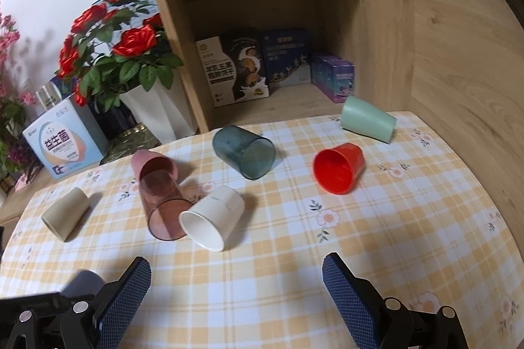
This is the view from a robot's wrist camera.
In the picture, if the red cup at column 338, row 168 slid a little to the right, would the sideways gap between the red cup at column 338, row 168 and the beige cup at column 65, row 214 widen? yes
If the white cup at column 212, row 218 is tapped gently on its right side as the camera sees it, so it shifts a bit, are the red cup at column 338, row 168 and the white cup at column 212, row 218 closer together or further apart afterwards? further apart
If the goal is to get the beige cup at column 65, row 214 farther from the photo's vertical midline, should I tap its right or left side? right
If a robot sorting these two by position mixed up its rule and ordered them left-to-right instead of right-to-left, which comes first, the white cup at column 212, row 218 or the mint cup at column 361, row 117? the white cup
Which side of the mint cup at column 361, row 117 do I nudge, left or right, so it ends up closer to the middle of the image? right
